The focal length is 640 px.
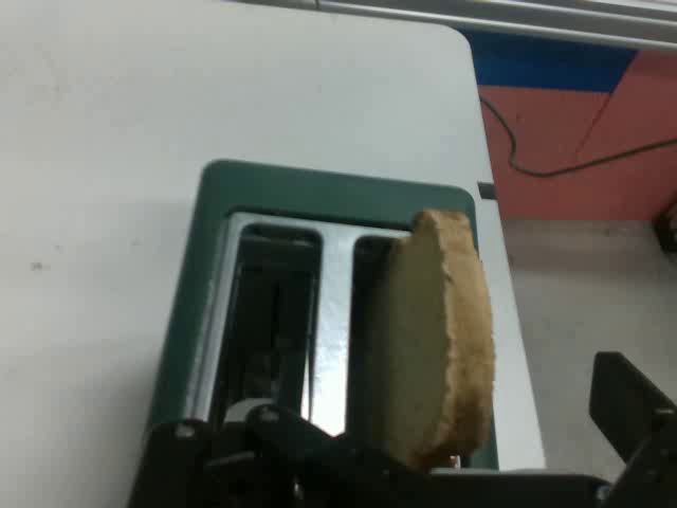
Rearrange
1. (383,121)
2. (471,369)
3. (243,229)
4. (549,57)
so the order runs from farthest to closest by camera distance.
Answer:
(549,57) → (383,121) → (243,229) → (471,369)

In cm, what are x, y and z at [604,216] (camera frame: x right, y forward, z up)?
(54.4, 132.4, 7.6)

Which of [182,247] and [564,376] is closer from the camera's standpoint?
[182,247]

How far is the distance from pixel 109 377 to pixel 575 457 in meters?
0.874

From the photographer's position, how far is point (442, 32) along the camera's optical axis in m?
0.632

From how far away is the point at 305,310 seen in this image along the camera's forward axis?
32.3cm

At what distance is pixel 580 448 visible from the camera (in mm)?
1054

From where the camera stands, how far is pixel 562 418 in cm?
107.8

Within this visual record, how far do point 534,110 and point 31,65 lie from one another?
2.517 ft

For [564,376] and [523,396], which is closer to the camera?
[523,396]

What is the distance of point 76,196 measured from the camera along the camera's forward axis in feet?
1.537

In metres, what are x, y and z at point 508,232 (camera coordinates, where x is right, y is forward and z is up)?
(0.343, 1.301, 0.043)

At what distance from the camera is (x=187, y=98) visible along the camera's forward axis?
0.538 metres

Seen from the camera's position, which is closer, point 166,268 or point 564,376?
point 166,268

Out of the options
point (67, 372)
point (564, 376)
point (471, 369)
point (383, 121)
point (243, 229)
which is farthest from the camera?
point (564, 376)

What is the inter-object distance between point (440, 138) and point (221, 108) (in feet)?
0.611

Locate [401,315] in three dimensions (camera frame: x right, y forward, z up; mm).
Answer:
(24, 245, -24)

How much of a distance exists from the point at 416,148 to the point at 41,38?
337 mm

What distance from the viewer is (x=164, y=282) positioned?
0.436m

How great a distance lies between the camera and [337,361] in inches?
9.51

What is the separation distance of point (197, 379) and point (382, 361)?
7.4 cm

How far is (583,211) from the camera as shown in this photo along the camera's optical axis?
4.276ft

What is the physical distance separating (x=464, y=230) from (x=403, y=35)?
0.447 m
